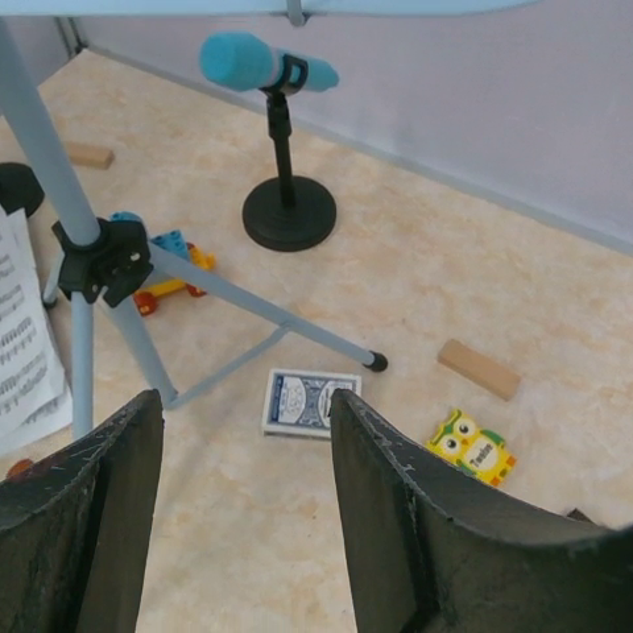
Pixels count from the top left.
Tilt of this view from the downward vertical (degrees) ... 32
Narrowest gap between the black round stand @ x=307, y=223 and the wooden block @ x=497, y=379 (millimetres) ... 186
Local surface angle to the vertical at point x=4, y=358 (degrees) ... 83
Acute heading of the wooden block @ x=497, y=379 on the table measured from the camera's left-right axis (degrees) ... 35
